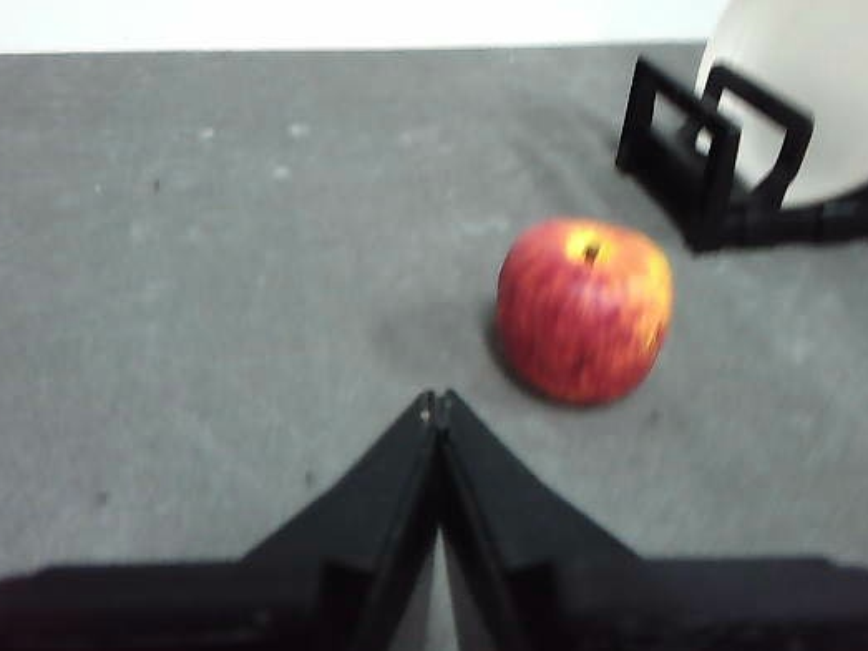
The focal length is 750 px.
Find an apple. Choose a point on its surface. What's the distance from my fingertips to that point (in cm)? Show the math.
Where the fingertips would meet: pixel (443, 444), depth ≈ 12.3 cm
Apple: pixel (585, 286), depth ≈ 29.6 cm
Ahead = object depth - fingertip depth = 29.6 - 12.3 = 17.3 cm
Right of the fingertips ≈ 5.7 cm
Down from the fingertips ≈ -2.1 cm
Straight-line distance = sqrt(ahead^2 + right^2 + down^2) = sqrt(17.3^2 + 5.7^2 + (-2.1)^2) = 18.3 cm
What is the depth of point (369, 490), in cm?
9.4
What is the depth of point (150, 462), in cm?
28.9
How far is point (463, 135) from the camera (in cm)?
57.3
